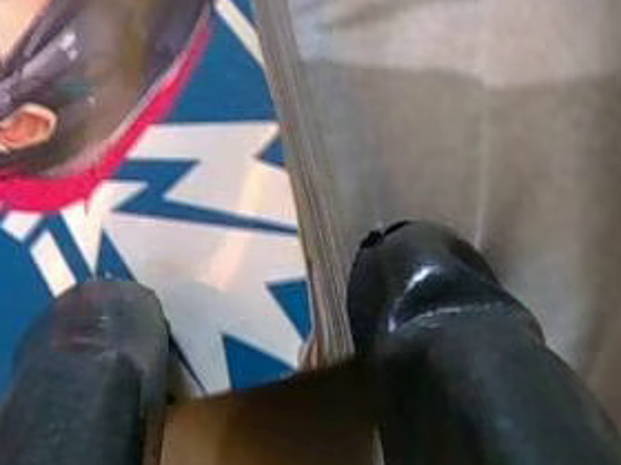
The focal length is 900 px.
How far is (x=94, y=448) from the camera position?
62 millimetres

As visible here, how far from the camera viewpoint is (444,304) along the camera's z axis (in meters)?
0.091

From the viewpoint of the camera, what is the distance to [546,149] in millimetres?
98

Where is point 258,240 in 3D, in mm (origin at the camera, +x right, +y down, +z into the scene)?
(-6, 1, 104)

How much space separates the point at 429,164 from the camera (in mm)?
103

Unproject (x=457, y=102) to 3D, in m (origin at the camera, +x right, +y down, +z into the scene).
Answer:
(0.016, -0.014, 0.103)

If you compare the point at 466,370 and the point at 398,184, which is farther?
the point at 398,184

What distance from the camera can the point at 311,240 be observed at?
0.104m

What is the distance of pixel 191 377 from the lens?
9.7 centimetres

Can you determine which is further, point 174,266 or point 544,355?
point 174,266

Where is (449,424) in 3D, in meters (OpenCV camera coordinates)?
(0.011, 0.016, 0.072)

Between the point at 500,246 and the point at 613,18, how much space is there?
26 millimetres

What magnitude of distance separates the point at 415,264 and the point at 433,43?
0.088ft

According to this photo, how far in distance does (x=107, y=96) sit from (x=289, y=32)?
0.025 metres

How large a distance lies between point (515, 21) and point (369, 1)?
1.7cm

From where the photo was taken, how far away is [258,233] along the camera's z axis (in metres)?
0.105

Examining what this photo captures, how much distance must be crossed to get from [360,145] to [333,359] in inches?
1.00

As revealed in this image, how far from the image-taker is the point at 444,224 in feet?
0.335

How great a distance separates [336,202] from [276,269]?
1.0 cm

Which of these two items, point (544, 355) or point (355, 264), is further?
point (355, 264)

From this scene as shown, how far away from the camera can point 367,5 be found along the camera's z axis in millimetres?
107
